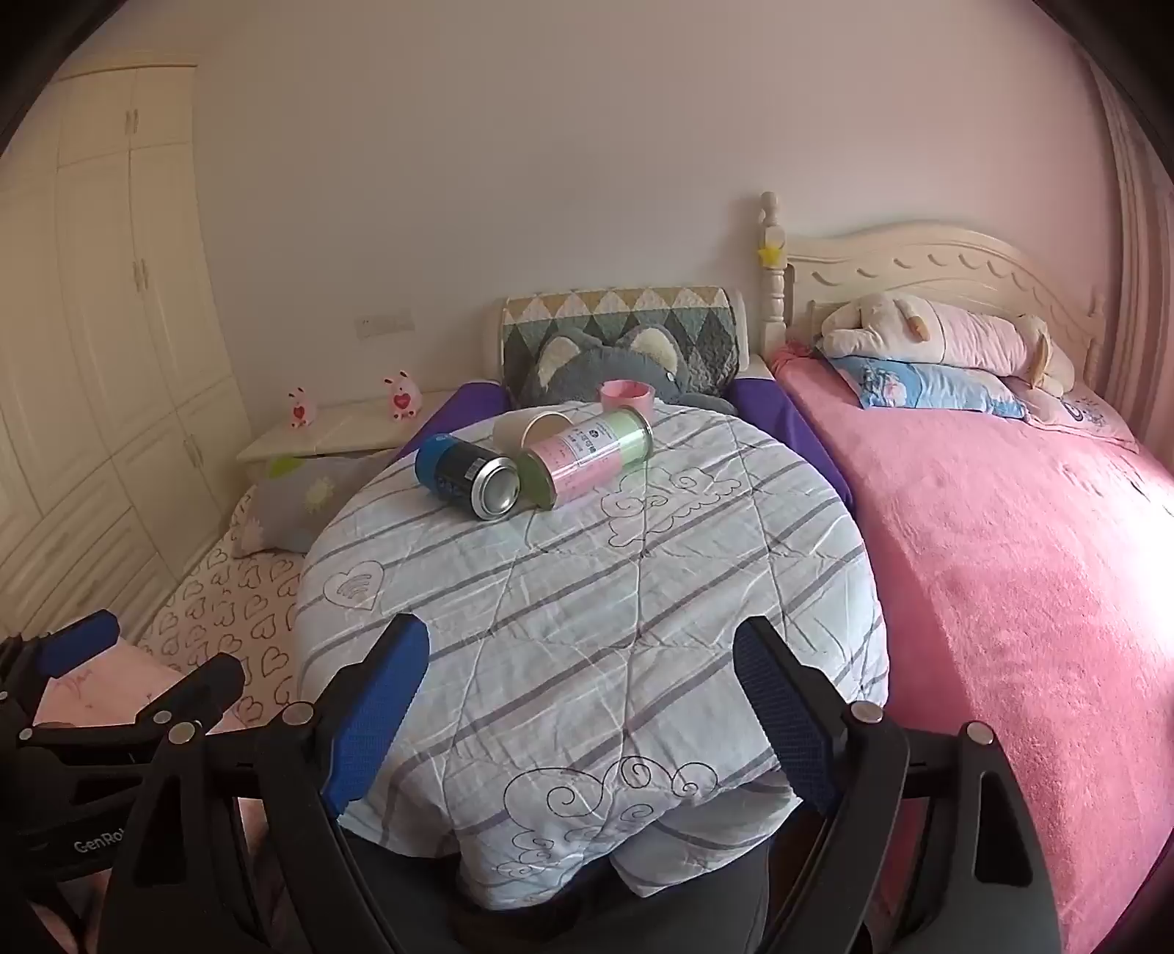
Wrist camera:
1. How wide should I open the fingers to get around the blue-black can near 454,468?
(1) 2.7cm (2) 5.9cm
2
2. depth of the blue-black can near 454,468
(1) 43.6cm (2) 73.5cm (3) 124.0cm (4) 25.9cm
1
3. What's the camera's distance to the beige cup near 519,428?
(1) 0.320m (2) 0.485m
2
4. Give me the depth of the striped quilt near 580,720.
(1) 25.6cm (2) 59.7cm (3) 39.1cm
1
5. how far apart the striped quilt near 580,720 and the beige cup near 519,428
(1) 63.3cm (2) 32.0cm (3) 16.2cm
2
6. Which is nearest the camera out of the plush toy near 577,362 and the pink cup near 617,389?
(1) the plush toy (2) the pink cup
2
